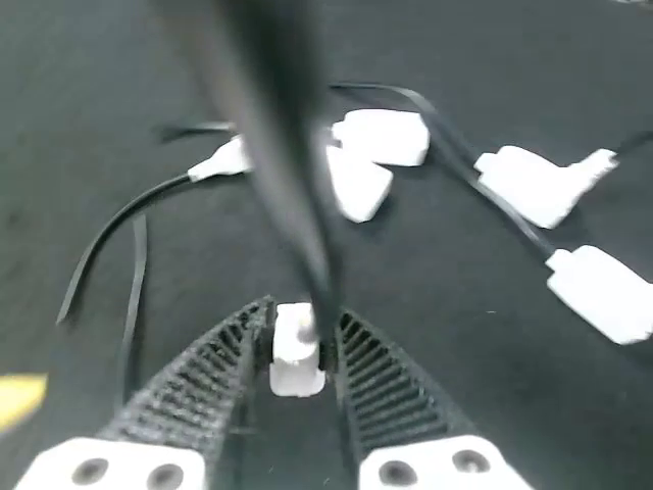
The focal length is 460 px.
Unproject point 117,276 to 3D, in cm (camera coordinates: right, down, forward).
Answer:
(-12.2, 2.3, 28.1)

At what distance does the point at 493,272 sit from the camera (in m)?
0.262

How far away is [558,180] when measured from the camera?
255 millimetres

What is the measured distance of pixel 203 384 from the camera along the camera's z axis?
94 millimetres

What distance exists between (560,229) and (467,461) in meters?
0.226

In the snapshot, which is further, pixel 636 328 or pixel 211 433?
pixel 636 328

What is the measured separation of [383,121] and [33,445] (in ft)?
0.877

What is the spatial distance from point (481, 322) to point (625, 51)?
0.719ft

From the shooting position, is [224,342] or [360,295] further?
[360,295]

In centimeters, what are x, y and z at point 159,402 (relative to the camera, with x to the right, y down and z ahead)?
(-3.1, 3.1, 8.9)

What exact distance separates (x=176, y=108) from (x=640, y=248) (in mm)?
305

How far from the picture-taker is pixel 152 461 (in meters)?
0.074

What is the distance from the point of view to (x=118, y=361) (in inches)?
10.24

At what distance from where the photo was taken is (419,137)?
0.290m

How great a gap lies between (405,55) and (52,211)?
260 mm

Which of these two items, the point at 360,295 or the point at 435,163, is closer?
the point at 360,295

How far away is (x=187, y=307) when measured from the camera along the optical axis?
0.883 ft

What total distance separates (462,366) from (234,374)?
0.582 ft

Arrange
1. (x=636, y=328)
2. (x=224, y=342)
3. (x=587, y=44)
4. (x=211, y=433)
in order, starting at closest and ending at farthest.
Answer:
(x=211, y=433) → (x=224, y=342) → (x=636, y=328) → (x=587, y=44)

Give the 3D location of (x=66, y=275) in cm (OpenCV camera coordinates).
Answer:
(-15.5, 2.2, 28.4)

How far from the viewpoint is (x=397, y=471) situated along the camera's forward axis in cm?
7.7

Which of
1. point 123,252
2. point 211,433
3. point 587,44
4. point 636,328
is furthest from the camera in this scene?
point 587,44

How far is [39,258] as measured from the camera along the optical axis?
0.952 ft
